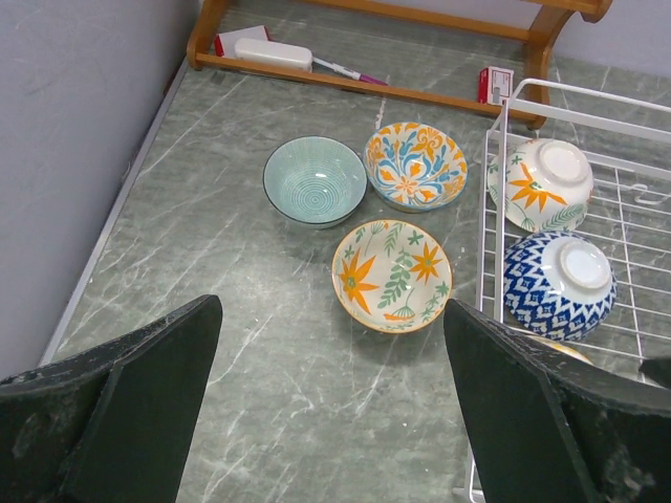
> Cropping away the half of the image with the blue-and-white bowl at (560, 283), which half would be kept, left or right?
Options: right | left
left
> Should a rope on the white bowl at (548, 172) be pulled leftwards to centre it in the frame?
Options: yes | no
yes
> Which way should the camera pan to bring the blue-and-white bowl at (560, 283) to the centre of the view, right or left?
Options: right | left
right
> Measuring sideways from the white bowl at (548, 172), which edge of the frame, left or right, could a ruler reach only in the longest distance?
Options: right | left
left
